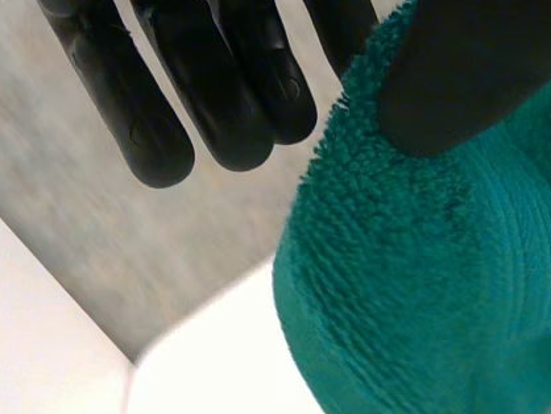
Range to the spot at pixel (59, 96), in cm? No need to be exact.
67 cm

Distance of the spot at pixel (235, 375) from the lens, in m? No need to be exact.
0.57 m

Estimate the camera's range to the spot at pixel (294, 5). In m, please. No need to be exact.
0.69 m

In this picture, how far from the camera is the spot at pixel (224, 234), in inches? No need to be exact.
30 in

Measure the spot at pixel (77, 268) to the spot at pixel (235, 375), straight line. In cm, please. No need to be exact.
31 cm

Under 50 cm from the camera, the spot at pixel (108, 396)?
nope

